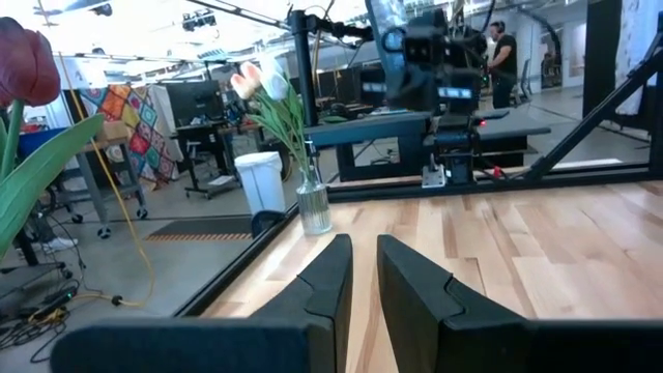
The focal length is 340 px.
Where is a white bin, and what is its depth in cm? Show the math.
Location: (259, 166)
Opposite edges: (242, 185), (281, 180)
Size in the image = √((281 - 242)² + (185 - 180)²) = 39 px
True size ≈ 39.2 cm
Distance = focal length · true size / size in the image = 340 · 39.2 / 39 = 341.7 cm
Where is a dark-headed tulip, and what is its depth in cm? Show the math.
Location: (28, 70)
Opposite edges: (30, 30), (30, 104)
Size in the image = 104 - 30 = 74 px
True size ≈ 3.8 cm
Distance = focal length · true size / size in the image = 340 · 3.8 / 74 = 17.5 cm
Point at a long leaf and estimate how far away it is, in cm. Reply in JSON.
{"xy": [24, 185], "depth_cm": 16.7}
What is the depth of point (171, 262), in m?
2.668
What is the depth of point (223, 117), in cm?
460.8
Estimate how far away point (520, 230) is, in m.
0.525
